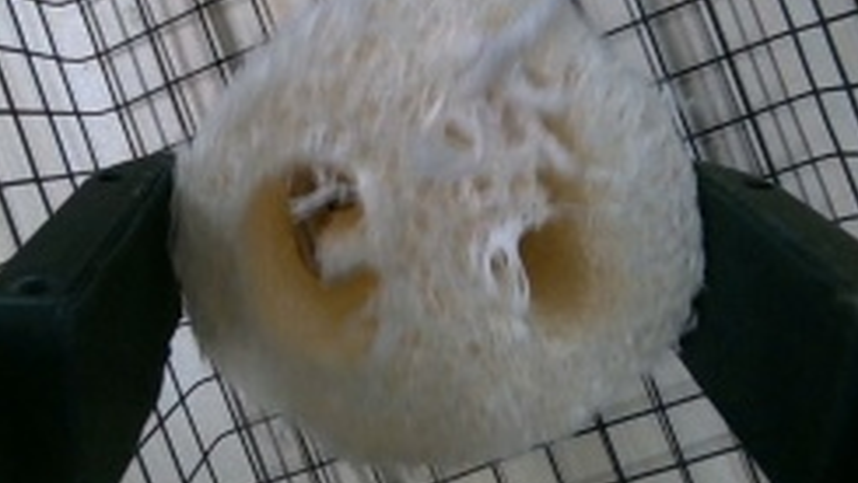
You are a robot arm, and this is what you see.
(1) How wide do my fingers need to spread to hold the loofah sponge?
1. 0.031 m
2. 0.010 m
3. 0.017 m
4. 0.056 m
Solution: 4
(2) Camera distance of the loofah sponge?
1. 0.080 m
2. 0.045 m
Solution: 1
